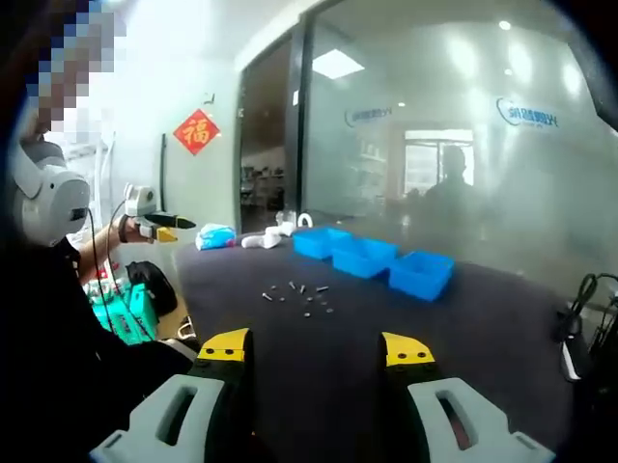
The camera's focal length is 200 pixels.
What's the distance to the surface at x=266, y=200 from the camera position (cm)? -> Somewhere near 155.8 cm.
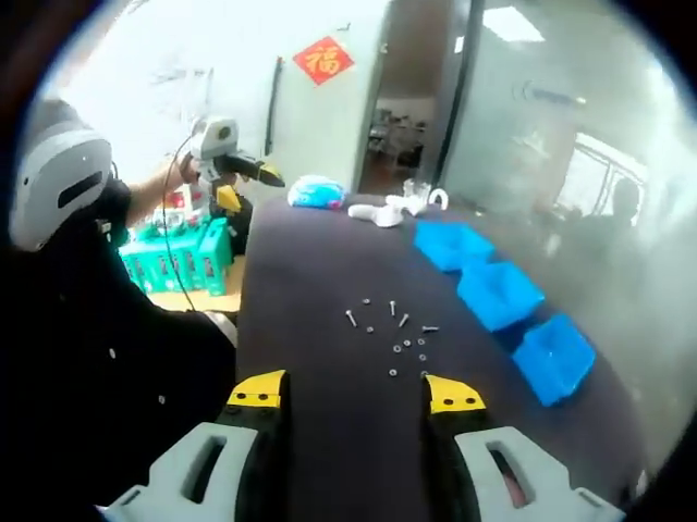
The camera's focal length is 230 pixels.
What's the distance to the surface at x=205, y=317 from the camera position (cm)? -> Somewhere near 38.5 cm.
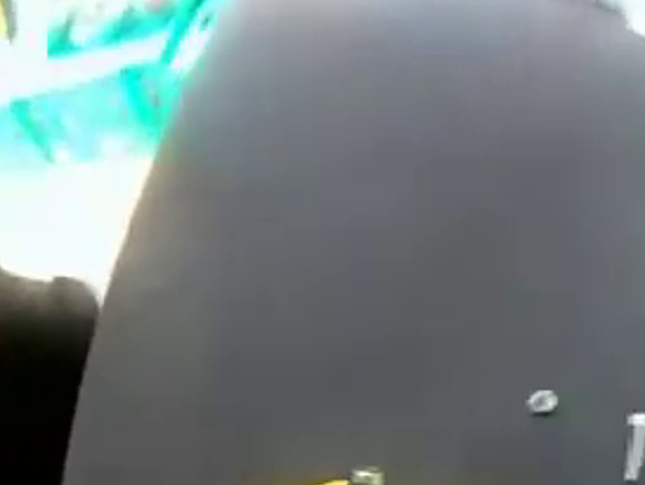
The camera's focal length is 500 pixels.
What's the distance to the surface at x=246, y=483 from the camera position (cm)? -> Somewhere near 15.9 cm.
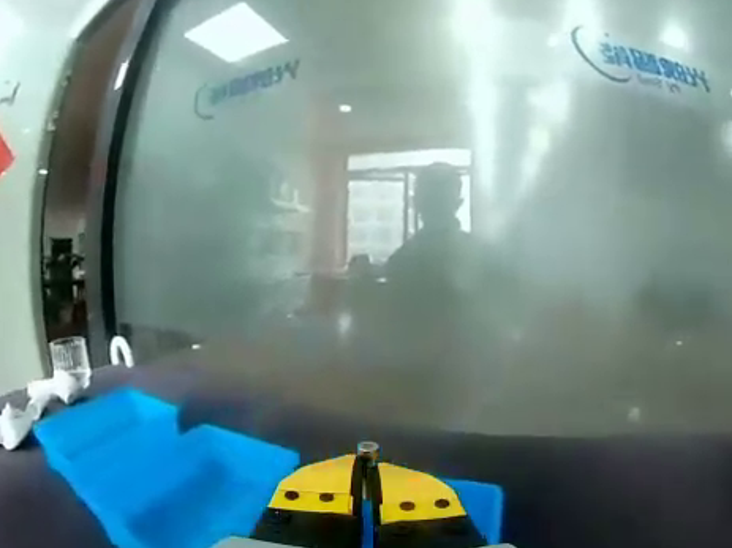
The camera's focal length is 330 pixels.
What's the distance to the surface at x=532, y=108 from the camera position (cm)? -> Somewhere near 34.6 cm.
